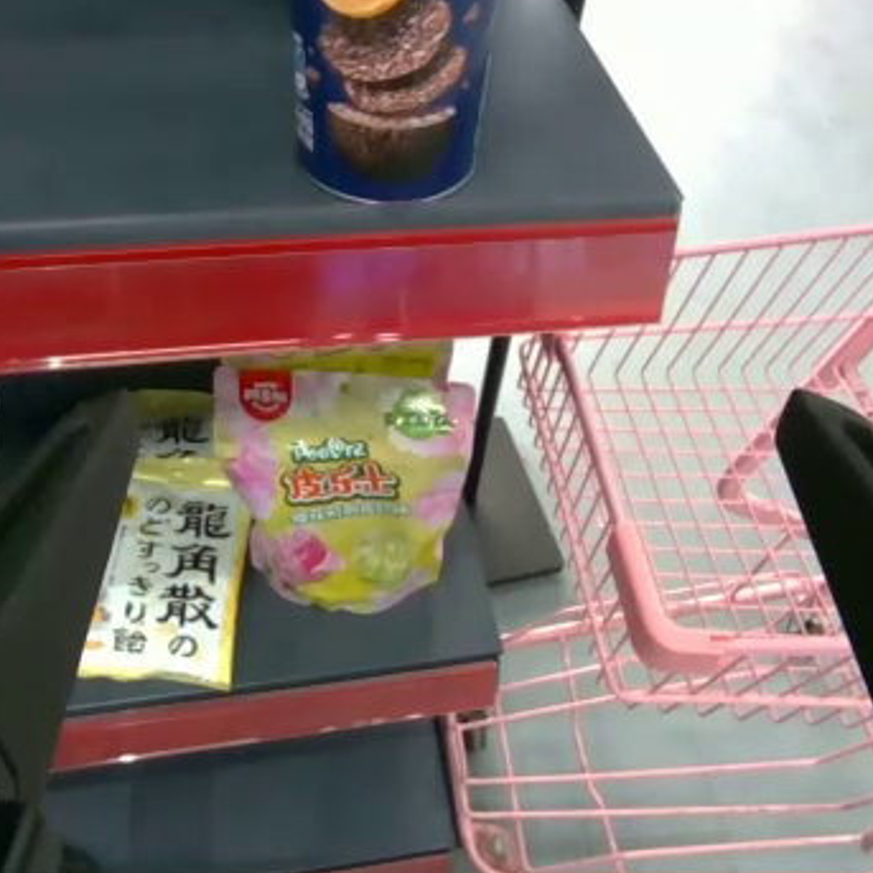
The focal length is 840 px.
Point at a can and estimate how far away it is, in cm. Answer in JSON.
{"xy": [388, 41], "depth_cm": 24.5}
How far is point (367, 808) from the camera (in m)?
0.946
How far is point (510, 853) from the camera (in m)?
0.941
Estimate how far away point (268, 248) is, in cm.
28.2
